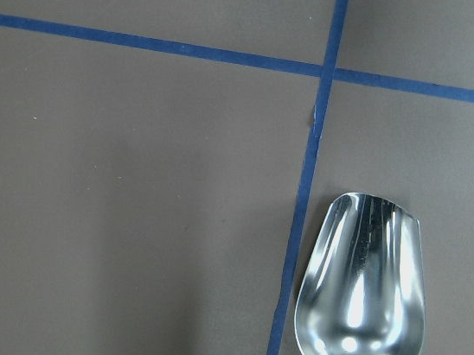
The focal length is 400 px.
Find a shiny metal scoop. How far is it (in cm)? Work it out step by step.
Position in the image: (360, 307)
Edges: (300, 291), (423, 291)
Size in pixels = 423 - 300 = 123 px
Physical size ≈ 9.7 cm
Depth = focal length × physical size / size in pixels = 400 × 9.7 / 123 = 31.5 cm
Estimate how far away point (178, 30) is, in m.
0.340
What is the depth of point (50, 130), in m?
0.350
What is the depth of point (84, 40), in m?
0.345
